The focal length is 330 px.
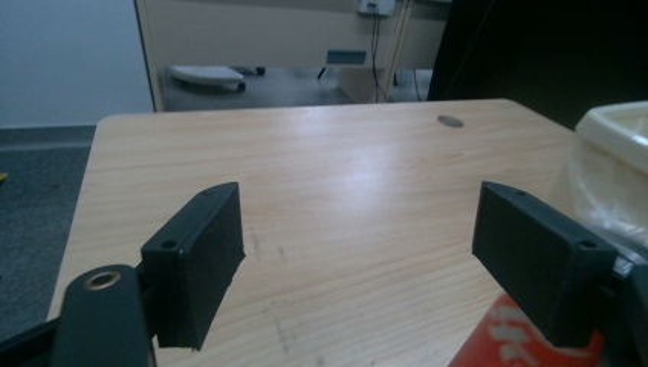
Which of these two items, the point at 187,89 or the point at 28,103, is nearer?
the point at 28,103

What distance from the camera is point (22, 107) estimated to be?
49.51 inches

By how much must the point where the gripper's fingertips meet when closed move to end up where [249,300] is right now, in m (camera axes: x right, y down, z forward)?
(-0.067, 0.084, 0.143)

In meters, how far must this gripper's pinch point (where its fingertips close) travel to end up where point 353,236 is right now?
0.221

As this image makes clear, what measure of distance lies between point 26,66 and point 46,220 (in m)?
0.577

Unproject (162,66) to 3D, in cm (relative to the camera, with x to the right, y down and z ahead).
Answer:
(-67.4, -49.1, 138.8)

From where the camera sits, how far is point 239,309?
249 mm

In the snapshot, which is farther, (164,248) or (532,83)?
(532,83)

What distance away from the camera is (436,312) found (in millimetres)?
270

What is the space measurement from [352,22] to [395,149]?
124.8cm

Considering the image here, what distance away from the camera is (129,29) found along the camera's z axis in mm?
1208

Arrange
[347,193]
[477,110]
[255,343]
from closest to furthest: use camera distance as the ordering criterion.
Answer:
1. [255,343]
2. [347,193]
3. [477,110]

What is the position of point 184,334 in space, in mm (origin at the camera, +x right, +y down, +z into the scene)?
(-28, 31, 67)

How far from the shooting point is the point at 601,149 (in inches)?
9.65

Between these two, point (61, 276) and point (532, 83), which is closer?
point (61, 276)

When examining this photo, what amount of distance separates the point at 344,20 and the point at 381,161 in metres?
1.275

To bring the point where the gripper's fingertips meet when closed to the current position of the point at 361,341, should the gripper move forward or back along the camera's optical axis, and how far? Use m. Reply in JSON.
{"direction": "forward", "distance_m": 0.131}

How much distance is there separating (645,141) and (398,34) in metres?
1.575

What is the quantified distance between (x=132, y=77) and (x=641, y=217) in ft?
4.975

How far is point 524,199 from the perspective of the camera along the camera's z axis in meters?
0.082

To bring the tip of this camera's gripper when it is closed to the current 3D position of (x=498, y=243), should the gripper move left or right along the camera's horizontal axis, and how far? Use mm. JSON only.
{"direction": "right", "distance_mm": 35}

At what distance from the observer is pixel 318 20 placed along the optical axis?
1473 mm

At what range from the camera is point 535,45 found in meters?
1.310

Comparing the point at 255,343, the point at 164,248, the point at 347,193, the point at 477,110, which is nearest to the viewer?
the point at 164,248

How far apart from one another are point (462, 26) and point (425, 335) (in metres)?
1.493

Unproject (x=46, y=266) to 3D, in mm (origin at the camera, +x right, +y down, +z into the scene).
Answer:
(-795, 242, 945)

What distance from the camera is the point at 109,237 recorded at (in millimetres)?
286
